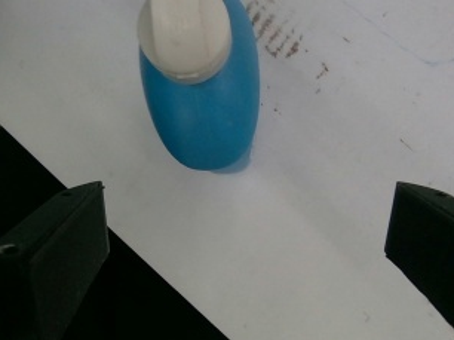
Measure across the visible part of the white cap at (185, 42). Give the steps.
True size ≈ 3.1 cm
Edge pixels: (140, 42), (230, 42)
Apparent size = 230 − 140 = 90 px
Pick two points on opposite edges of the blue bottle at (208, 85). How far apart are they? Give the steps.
True size ≈ 5.0 cm
Edge pixels: (143, 85), (258, 85)
Apparent size = 258 − 143 = 115 px
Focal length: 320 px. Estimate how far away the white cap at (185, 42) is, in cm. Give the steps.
Distance = focal length × true size / apparent size = 320 × 3.1 / 90 = 11.0 cm
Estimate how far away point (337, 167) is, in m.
0.29
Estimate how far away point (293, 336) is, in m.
0.29
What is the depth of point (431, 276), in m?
0.08
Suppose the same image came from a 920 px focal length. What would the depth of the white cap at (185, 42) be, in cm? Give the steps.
Distance = focal length × true size / apparent size = 920 × 3.1 / 90 = 31.7 cm
